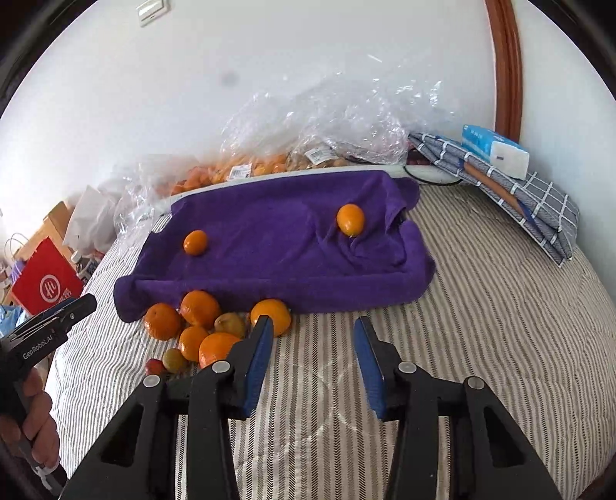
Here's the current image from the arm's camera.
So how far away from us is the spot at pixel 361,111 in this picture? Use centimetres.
35.2 cm.

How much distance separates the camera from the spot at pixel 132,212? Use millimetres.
351 mm.

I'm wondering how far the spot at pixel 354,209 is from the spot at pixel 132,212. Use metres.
0.403 m.

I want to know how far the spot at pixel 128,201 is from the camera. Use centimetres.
35.7 cm.

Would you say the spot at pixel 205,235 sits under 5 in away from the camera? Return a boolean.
False

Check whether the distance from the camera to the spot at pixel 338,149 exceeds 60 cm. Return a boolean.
False

